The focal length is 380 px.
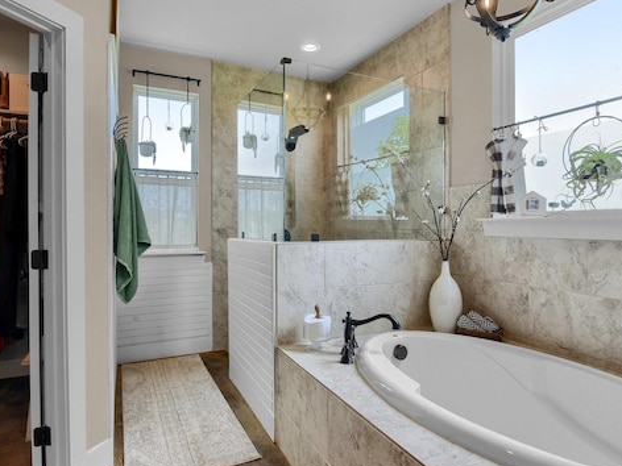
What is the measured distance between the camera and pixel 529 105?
2203 mm

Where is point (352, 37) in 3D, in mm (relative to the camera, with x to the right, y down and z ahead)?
(334, -1581, 3074)

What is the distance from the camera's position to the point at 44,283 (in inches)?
64.5

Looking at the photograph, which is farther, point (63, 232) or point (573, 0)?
point (573, 0)

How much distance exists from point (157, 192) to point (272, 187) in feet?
3.91

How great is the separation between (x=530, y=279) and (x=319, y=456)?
4.81ft

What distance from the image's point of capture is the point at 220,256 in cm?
349

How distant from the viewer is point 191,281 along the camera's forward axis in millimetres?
3367

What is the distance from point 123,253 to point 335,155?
1.62m

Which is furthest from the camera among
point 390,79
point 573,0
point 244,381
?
point 390,79

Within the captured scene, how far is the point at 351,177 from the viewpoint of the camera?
2.93m

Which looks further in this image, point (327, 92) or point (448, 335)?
point (327, 92)

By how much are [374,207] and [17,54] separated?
2886 millimetres

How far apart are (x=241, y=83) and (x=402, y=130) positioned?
165cm

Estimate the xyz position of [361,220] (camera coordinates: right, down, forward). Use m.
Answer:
(0.37, -0.09, 2.81)

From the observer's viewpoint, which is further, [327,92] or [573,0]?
[327,92]

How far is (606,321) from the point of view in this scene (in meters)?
1.83

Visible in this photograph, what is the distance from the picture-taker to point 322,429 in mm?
1605

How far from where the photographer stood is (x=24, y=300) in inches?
99.2

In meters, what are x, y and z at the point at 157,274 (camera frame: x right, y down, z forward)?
(-1.31, 0.35, 3.24)

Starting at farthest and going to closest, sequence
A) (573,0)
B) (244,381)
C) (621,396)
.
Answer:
(244,381)
(573,0)
(621,396)

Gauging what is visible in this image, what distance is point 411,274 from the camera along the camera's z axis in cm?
253

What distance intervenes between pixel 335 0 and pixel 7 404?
3399 millimetres
